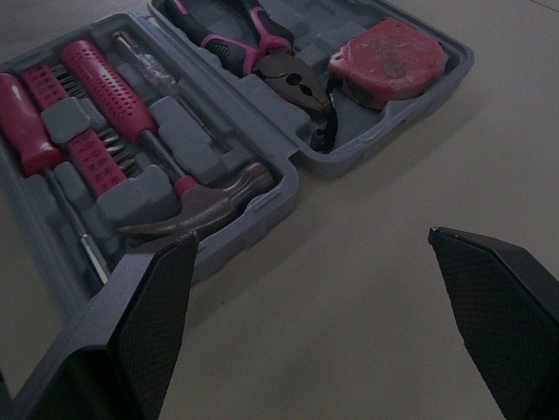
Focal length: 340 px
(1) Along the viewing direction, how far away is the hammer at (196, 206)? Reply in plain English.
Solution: Seen from the camera, the hammer at (196, 206) lies at a depth of 0.163 m.
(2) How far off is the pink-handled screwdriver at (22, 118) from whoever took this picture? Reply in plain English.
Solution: The camera's distance to the pink-handled screwdriver at (22, 118) comes out to 0.192 m.
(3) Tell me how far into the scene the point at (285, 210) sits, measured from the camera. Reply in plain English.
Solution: Relative to the camera, the point at (285, 210) sits at a depth of 0.166 m.
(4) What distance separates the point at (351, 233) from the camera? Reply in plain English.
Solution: The distance from the camera to the point at (351, 233) is 0.169 m.
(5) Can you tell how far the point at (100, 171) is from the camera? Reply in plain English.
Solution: Measured from the camera, the point at (100, 171) is 0.177 m away.
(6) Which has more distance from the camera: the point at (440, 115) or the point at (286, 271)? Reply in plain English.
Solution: Depth comparison of the point at (286, 271) and the point at (440, 115): the farther is the point at (440, 115).
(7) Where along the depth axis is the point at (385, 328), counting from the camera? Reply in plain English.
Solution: Relative to the camera, the point at (385, 328) sits at a depth of 0.144 m.
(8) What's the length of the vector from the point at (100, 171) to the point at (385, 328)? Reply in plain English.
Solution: The real-world distance between the point at (100, 171) and the point at (385, 328) is approximately 0.157 m.
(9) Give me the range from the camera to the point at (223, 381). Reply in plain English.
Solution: The point at (223, 381) appears at a camera distance of 0.138 m.
